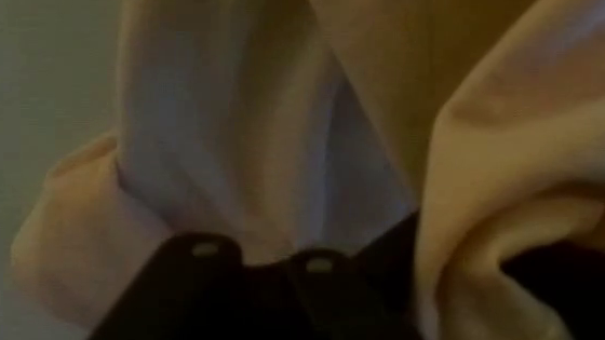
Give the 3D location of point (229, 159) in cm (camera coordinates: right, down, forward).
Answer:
(-2.0, -0.3, 22.1)

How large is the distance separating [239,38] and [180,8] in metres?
0.02

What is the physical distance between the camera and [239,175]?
223 millimetres

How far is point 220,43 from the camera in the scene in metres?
0.21

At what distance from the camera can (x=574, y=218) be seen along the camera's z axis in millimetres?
144

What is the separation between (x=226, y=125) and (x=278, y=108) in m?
0.01

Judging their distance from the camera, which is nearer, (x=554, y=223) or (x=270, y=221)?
(x=554, y=223)

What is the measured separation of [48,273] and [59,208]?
0.02 m

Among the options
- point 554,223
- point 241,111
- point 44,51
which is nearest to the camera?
point 554,223

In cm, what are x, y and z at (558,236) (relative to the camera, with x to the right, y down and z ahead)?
(4.7, 1.2, 14.6)

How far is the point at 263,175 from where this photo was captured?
0.22 metres

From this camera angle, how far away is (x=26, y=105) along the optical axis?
0.27 m

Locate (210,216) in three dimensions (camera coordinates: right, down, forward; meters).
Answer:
(-0.026, 0.013, 0.228)

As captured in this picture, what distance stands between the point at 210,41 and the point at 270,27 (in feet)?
0.05

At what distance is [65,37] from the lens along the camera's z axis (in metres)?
0.25

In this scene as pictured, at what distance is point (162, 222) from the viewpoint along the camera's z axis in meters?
0.23

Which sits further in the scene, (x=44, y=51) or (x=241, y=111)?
(x=44, y=51)

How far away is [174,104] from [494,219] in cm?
10.1

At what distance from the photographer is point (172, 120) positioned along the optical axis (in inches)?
8.54

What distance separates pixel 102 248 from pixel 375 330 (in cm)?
15.4

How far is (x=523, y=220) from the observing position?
0.479 ft

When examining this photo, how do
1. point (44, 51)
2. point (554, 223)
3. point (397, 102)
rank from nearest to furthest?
point (554, 223) → point (397, 102) → point (44, 51)

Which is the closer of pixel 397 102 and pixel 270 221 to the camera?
pixel 397 102
